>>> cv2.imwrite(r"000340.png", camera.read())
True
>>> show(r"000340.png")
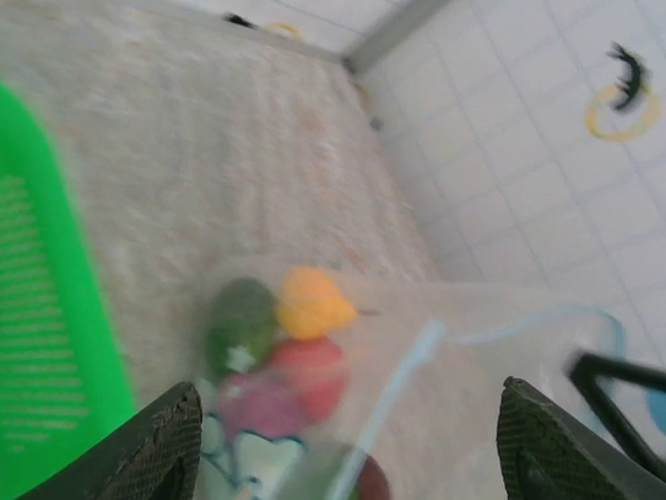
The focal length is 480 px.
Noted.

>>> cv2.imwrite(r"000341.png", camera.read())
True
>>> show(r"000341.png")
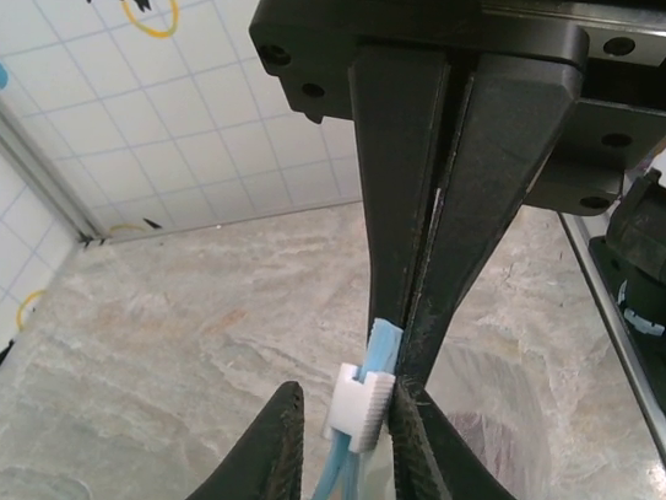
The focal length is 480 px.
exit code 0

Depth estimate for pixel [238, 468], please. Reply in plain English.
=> In this image, the depth of pixel [238, 468] is roughly 6.3 cm.
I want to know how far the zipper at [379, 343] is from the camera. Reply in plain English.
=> The camera's distance to the zipper at [379, 343] comes out to 9.5 cm.
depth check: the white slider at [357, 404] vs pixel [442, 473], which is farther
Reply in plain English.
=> Depth comparison of the white slider at [357, 404] and pixel [442, 473]: the farther is the white slider at [357, 404].
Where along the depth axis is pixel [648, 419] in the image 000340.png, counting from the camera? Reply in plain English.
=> Along the camera's viewing axis, pixel [648, 419] in the image 000340.png is 62.4 cm out.
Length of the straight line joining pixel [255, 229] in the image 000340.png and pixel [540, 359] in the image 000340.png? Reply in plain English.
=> As the crow flies, pixel [255, 229] in the image 000340.png to pixel [540, 359] in the image 000340.png is 47.0 cm.
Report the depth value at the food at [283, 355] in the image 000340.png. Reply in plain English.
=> The food at [283, 355] in the image 000340.png lies at roughly 36.8 cm from the camera.
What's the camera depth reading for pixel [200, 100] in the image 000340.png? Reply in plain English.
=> Measured from the camera, pixel [200, 100] in the image 000340.png is 49.2 cm away.
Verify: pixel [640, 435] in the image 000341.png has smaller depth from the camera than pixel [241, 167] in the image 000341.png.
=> yep
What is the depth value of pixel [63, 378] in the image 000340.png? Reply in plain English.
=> The camera's distance to pixel [63, 378] in the image 000340.png comes out to 24.1 cm.
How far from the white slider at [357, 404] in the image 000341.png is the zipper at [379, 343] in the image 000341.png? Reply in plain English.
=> The distance of the zipper at [379, 343] in the image 000341.png from the white slider at [357, 404] in the image 000341.png is about 1.2 cm.
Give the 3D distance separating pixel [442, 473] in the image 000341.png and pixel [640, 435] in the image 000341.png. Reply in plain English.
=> The distance of pixel [442, 473] in the image 000341.png from pixel [640, 435] in the image 000341.png is about 41.1 cm.
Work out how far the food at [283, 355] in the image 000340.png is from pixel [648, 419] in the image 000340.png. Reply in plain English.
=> The distance from the food at [283, 355] in the image 000340.png to pixel [648, 419] in the image 000340.png is 54.1 cm.
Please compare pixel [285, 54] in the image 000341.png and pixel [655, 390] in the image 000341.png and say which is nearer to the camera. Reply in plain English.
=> For pixel [285, 54] in the image 000341.png versus pixel [655, 390] in the image 000341.png, closer to the camera is pixel [285, 54] in the image 000341.png.
